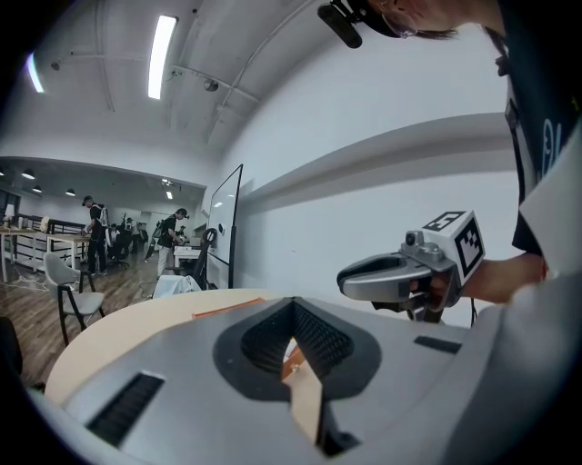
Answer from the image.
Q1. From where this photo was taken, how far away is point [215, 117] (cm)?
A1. 189.2 cm

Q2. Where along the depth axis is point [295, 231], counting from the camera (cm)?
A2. 94.3 cm

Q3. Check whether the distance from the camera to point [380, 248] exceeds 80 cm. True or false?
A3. False

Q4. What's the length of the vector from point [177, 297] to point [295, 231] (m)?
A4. 0.787 m

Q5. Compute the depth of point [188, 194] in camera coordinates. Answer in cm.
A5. 409.9 cm

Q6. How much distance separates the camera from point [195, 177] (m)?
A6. 2.401 m

